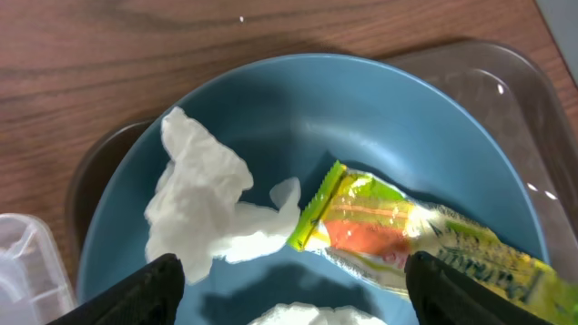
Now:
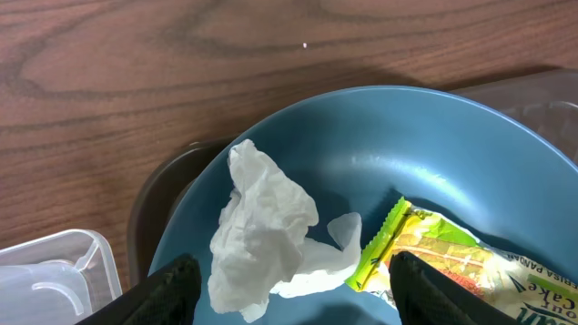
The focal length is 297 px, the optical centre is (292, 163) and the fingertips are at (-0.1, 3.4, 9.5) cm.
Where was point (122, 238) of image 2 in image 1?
[61, 220]
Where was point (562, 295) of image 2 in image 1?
[470, 234]
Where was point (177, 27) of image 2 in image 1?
[105, 1]
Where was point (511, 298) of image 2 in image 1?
[431, 242]
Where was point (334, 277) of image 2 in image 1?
[275, 238]
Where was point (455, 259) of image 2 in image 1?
[385, 214]
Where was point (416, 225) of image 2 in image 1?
[350, 185]
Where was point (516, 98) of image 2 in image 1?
[438, 67]
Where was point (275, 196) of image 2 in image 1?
[202, 158]
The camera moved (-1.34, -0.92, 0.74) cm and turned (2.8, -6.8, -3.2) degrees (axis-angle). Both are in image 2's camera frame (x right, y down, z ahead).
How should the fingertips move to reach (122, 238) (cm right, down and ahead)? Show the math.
Match in image 1: (61, 220)
Lens distortion: small
With the camera's turn undone = (61, 220) rotated by (-2.8, 6.8, 3.2) degrees = (108, 219)
Parallax in y = 219 - 238 = -19 px
Pixels from centre = 219 - 163 = 56 px
Depth = (focal length * move down - pixels from centre * move ahead) / parallax = (297 * (-0.92) - 56 * 0.74) / (-19) = (-273.24 - 41.44) / (-19) = -314.68 / (-19) = 16.6 cm
Right of the camera ~ -9.7 cm
Down from the camera ~ 4.2 cm
From the fingertips = (right, down, depth) - fingertips = (-9.7, 4.2, 16.6) - (-0.1, 3.4, 9.5) = (-9.6, 0.8, 7.1) cm
Would closing now pinch that exact spot? no
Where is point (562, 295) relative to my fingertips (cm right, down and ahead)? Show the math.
Match in image 1: (470, 234)
Lens distortion: small
With the camera's turn undone = (470, 234) rotated by (-2.8, 6.8, 3.2) degrees = (520, 268)
Parallax in x = 520 - 562 = -42 px
Pixels from centre = 520 - 292 = 228 px
Depth = (focal length * move right - pixels from centre * move ahead) / parallax = (297 * (-1.34) - 228 * 0.74) / (-42) = (-397.98 - 168.72) / (-42) = -566.7 / (-42) = 13.5 cm
Right of the camera ~ 12.4 cm
Down from the camera ~ 6.1 cm
From the fingertips = (right, down, depth) - fingertips = (12.4, 6.1, 13.5) - (-0.1, 3.4, 9.5) = (12.5, 2.7, 4.0) cm
Would closing now pinch that exact spot? no
